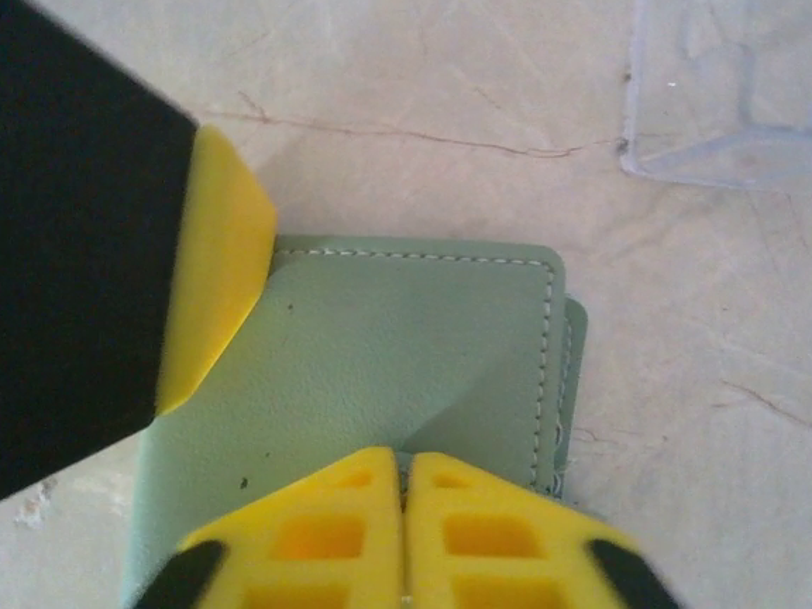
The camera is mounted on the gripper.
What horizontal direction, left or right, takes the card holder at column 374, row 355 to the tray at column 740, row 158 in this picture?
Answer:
Right
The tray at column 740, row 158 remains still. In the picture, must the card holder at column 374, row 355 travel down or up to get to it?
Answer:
Up
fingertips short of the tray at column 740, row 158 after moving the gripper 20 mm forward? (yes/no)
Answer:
Yes
